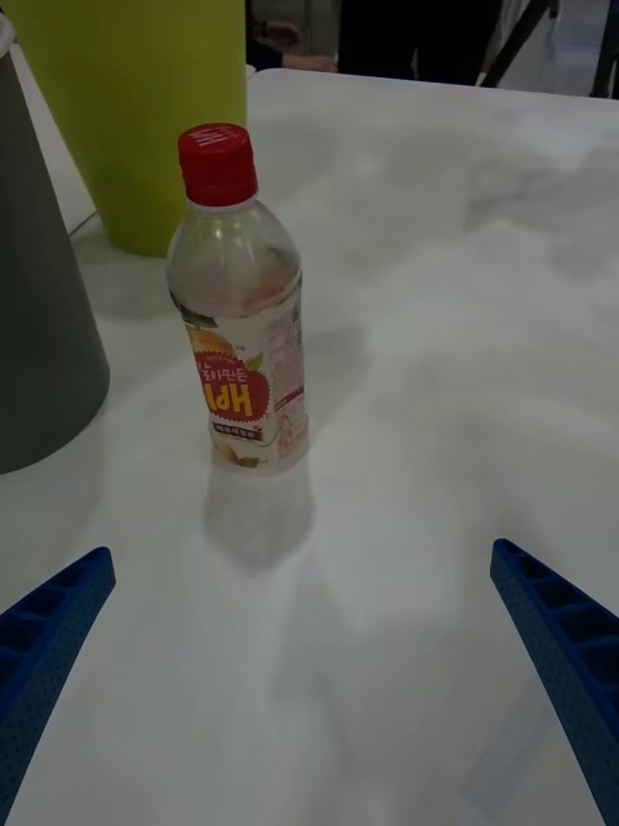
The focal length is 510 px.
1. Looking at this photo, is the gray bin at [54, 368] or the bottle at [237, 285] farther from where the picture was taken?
The gray bin.
